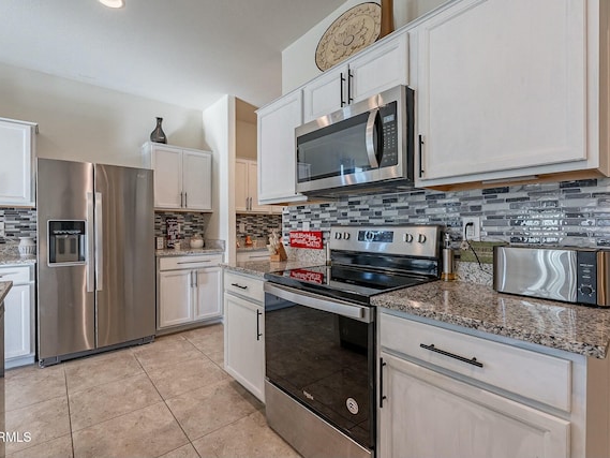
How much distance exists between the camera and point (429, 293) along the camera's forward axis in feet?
4.12

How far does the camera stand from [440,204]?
5.38 feet

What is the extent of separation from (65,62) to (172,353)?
9.45 ft

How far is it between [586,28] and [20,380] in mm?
3749

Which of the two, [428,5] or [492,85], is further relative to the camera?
[428,5]

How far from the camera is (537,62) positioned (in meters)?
1.10

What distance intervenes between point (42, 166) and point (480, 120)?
311cm

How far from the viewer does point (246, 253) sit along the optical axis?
392cm

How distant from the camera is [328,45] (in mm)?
2103

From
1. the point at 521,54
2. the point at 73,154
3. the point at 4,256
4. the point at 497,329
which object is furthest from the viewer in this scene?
the point at 73,154

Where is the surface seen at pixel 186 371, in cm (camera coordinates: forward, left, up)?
(248, 95, -114)

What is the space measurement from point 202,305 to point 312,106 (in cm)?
254

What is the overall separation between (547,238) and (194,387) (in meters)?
2.29

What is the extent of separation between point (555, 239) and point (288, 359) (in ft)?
4.30

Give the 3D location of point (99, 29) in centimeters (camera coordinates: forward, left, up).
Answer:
(238, 160, 154)

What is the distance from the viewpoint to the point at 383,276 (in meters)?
1.70

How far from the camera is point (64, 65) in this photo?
115 inches

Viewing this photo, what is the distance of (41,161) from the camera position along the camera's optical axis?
2508 millimetres

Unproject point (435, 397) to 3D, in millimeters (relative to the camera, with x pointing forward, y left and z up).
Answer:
(1048, -432, -557)

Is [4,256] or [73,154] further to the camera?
[73,154]

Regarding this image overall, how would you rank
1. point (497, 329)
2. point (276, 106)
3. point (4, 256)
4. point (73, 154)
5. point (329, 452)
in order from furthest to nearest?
point (73, 154)
point (4, 256)
point (276, 106)
point (329, 452)
point (497, 329)

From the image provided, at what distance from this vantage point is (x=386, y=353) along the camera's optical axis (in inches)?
46.6

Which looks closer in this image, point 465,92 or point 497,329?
point 497,329
